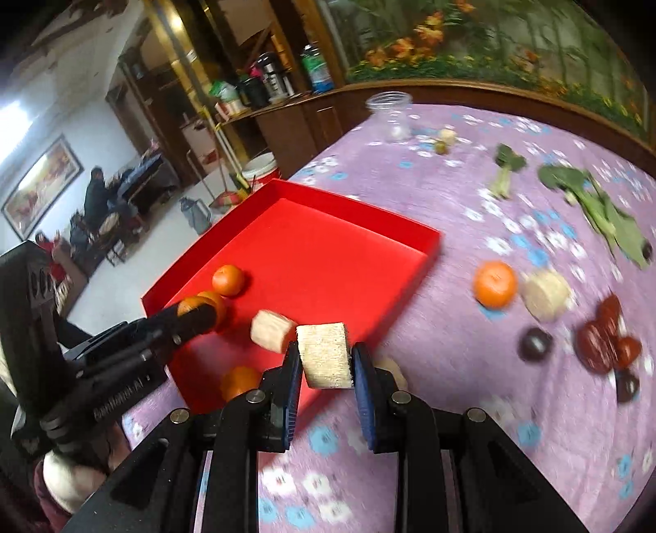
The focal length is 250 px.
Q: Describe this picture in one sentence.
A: A black gripper holds a pale block above a red tray with orange fruits in it, on a table with a purple floral cloth where more food-like items are scattered.
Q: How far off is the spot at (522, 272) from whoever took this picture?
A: Somewhere near 0.172 m.
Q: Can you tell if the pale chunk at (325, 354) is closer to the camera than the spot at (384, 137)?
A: Yes.
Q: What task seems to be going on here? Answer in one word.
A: Sorting
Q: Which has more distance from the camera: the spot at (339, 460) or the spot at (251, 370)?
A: That would be the spot at (251, 370).
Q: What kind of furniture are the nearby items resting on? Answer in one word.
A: Table
